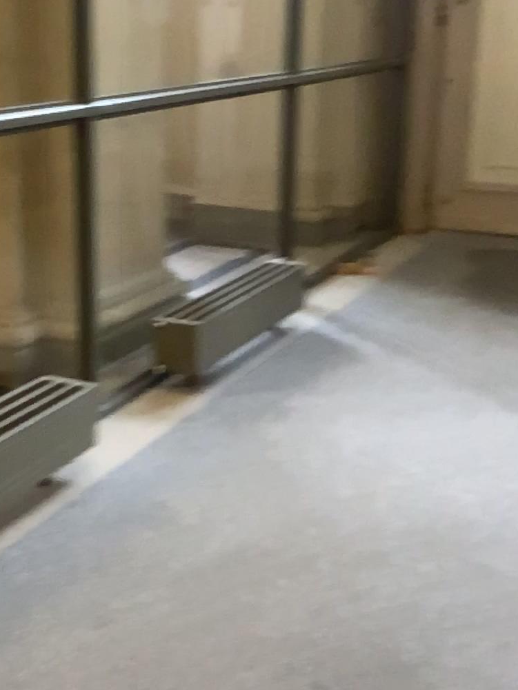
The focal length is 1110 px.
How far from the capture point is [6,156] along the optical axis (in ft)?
14.5

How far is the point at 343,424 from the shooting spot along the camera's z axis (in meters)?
4.12

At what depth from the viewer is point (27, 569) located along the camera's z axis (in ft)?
9.78

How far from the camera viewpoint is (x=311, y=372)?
467 centimetres

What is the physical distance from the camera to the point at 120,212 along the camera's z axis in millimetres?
4886

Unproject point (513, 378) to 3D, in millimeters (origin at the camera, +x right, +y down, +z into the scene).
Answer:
(1040, 135, 4650)

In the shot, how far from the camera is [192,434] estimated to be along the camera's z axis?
3.98 m

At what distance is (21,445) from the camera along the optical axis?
3.18m

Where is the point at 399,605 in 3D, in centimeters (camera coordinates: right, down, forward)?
(36, 66, 288)

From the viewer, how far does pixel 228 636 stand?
2.70 m

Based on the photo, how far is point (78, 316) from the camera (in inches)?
182

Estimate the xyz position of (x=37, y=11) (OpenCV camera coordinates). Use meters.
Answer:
(-0.86, -1.31, 4.25)
